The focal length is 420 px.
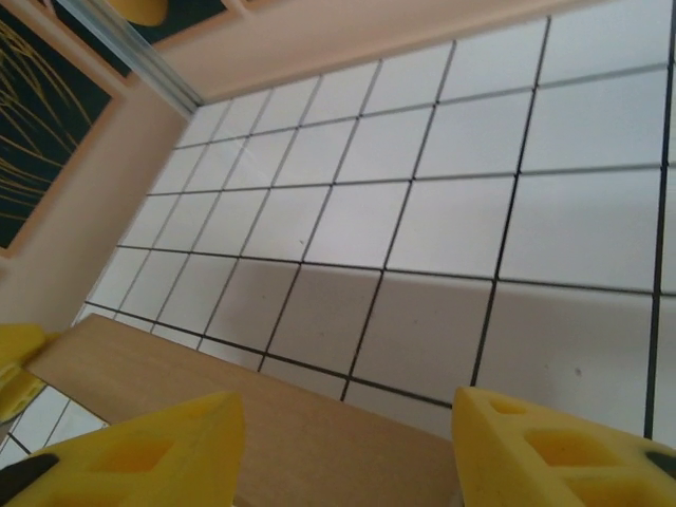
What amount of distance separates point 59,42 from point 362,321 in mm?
680

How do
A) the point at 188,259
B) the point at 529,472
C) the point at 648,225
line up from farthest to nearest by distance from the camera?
the point at 188,259 → the point at 648,225 → the point at 529,472

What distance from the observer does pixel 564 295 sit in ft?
0.946

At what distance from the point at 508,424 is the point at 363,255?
0.331 metres

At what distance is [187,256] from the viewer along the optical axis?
55.9cm

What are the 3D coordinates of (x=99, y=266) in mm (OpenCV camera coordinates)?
(-397, 15, 691)

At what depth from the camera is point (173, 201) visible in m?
0.653

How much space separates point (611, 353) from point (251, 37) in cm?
62.9

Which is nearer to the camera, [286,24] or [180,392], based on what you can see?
[180,392]

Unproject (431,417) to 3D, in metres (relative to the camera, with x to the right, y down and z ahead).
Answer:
(0.067, 0.113, 0.295)

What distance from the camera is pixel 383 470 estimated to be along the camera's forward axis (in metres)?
0.141

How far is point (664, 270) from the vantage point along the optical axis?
26.4cm

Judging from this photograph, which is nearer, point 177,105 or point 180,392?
point 180,392

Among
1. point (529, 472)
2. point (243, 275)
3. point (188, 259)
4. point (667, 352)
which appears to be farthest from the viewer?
point (188, 259)

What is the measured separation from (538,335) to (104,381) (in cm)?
27.1

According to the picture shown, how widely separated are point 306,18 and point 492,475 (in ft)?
2.066

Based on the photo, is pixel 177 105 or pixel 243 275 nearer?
pixel 243 275

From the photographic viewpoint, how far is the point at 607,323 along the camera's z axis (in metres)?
0.266

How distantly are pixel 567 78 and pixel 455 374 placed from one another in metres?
0.285

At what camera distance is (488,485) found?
0.070 metres

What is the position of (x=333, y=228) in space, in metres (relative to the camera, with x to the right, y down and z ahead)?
(-0.005, -0.031, 0.438)

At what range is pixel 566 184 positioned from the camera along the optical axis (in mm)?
326

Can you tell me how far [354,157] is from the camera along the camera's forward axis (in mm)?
476
